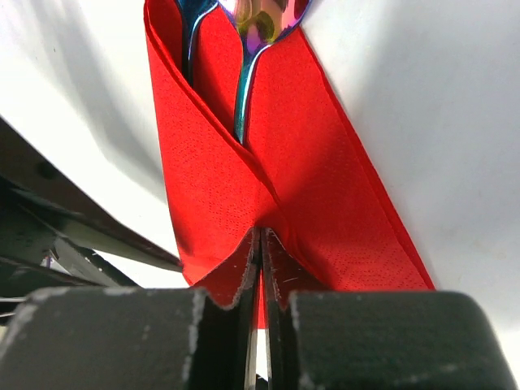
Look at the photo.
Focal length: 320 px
estimated depth of pixel (344, 179) (mm): 106
the spoon at (260, 19) distance to camera (mm): 88
the red paper napkin at (244, 187) distance to camera (mm): 130
